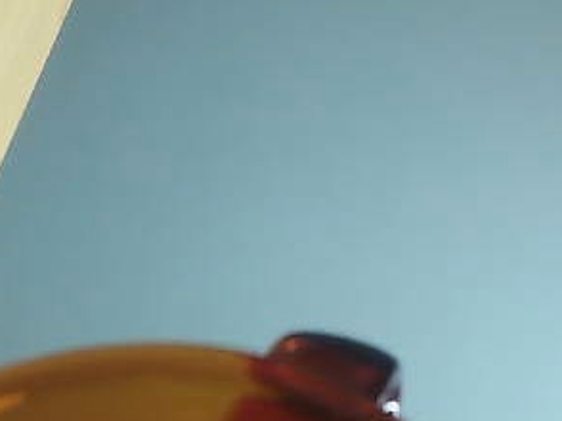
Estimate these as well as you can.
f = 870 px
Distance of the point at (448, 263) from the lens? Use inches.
25.0 inches
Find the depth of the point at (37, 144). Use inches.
26.2 inches
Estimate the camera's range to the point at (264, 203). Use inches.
25.6 inches
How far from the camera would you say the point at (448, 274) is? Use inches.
24.9 inches
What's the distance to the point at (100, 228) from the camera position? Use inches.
25.4 inches
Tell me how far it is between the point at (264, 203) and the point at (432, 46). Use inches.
7.3 inches
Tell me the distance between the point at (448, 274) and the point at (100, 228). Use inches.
10.2 inches
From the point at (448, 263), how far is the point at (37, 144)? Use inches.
12.7 inches
